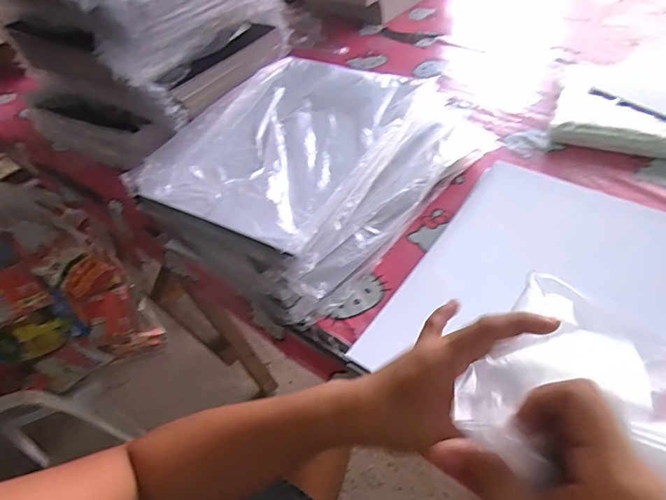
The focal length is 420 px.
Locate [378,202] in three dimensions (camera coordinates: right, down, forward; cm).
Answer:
(5.9, -6.2, 54.1)

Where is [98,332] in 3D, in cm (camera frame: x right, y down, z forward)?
(-57.4, 20.3, 102.8)

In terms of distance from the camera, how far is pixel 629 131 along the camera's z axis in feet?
2.00

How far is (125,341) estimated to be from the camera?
1073 mm

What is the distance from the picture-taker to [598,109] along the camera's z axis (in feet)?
2.10

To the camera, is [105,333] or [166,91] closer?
[166,91]

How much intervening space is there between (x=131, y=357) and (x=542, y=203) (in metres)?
1.03

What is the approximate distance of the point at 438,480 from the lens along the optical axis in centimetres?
110.6

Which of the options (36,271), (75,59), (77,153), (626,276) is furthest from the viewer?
(36,271)

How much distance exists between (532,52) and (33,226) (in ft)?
6.05

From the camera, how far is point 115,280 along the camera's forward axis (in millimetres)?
1059

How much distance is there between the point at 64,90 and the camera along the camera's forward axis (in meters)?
0.76

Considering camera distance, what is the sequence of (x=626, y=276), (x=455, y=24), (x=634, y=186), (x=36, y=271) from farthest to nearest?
1. (x=455, y=24)
2. (x=36, y=271)
3. (x=634, y=186)
4. (x=626, y=276)

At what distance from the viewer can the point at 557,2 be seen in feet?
5.19

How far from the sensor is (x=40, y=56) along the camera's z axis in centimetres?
68.2

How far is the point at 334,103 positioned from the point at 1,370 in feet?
3.21

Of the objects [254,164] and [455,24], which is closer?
[254,164]

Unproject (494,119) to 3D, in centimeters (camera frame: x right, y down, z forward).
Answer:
(27.1, -22.0, 70.7)

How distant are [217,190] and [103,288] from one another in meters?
0.68

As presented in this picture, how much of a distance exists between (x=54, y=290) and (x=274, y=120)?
0.68 m

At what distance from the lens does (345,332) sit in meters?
0.46

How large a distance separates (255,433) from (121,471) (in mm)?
106

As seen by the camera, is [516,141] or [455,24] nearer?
[516,141]
